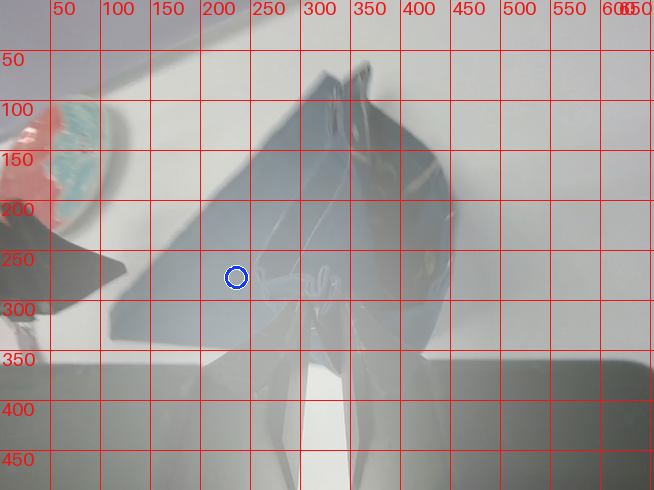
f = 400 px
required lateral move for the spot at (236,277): Left.
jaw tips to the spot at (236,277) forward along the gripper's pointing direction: 150 mm.
